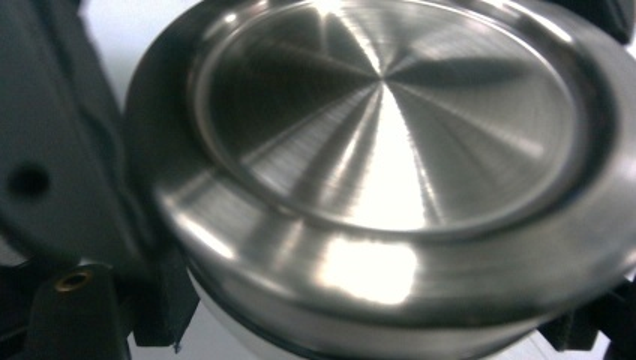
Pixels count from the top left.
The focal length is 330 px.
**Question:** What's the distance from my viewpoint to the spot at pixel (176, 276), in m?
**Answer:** Estimated at 0.078 m.

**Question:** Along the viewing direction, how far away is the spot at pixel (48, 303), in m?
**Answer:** Around 0.058 m.

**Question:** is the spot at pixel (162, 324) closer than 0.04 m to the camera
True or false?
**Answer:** False

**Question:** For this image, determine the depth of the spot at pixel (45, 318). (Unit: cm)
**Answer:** Somewhere near 5.6 cm.

